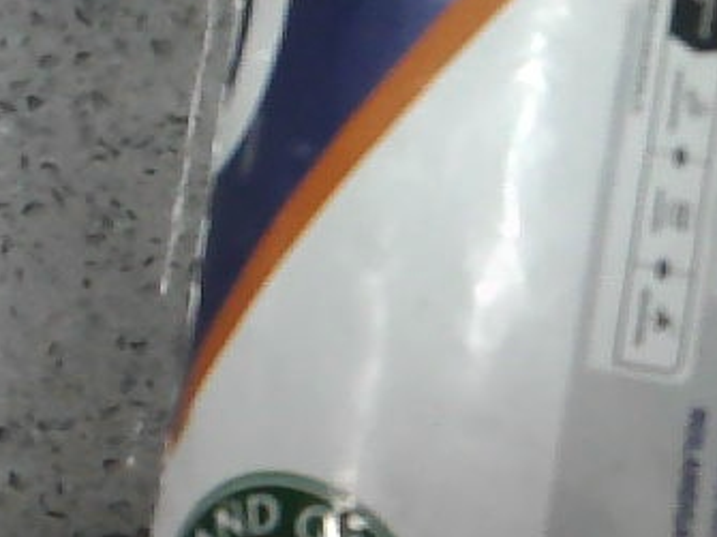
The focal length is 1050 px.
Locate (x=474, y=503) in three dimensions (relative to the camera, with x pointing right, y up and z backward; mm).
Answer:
(10, -20, -87)

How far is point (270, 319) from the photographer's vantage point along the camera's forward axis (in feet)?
0.29

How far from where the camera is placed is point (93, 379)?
0.15 m

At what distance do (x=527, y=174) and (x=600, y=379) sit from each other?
1.9 cm

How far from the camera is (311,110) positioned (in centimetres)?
8.9

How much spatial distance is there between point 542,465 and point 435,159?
0.03m

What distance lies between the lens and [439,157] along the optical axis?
0.290 feet

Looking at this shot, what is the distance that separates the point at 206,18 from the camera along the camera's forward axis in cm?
15.8

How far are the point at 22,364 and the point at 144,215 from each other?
0.088ft

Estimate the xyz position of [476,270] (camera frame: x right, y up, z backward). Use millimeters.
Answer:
(10, 0, -89)

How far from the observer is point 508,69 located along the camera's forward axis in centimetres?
8.9

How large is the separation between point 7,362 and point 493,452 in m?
0.09

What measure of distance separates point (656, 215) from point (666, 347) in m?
0.01

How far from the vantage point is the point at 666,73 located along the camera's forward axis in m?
0.09

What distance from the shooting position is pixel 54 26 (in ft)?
0.50

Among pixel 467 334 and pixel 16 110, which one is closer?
pixel 467 334

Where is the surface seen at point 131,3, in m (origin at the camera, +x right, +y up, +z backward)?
(-0.032, 0.038, -0.156)

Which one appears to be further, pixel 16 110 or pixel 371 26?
pixel 16 110

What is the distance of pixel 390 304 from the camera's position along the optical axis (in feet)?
0.29

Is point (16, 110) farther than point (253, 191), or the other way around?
point (16, 110)
